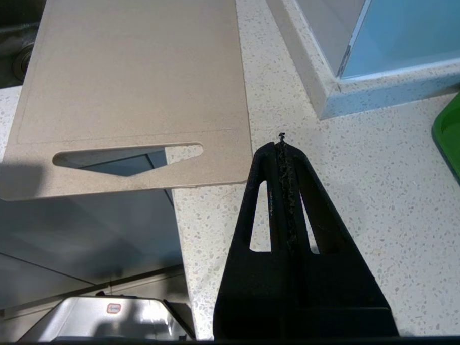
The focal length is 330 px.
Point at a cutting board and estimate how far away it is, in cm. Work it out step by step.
Pixel: (134, 83)
Endpoints: (21, 92), (242, 75)
Size in the image = √((242 − 21)² + (92 − 75)²) = 222 px
True size ≈ 25.1 cm
Distance from the camera = focal length × true size ÷ size in the image = 330 × 25.1 ÷ 222 = 37.3 cm
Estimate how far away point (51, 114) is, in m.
0.349
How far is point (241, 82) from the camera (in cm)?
38.4
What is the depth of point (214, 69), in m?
0.392
